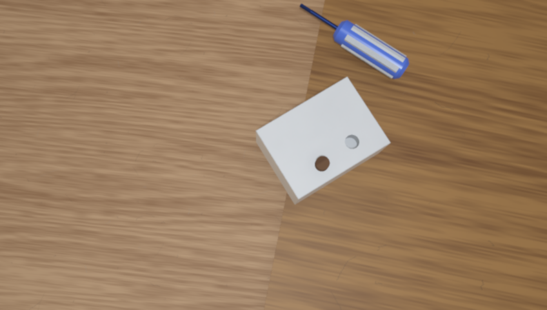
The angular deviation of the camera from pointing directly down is 10 deg.
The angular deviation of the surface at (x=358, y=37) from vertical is 82 deg.
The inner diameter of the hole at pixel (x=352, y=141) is 1.0 centimetres.
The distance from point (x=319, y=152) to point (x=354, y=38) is 10.2 centimetres.
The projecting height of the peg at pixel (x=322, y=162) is 0.8 centimetres.
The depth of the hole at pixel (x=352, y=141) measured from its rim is 1.0 centimetres.
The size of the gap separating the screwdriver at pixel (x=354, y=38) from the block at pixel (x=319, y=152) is 3.0 centimetres.
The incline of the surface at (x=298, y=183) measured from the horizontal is 0 deg.
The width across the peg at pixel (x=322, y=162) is 1.0 centimetres.
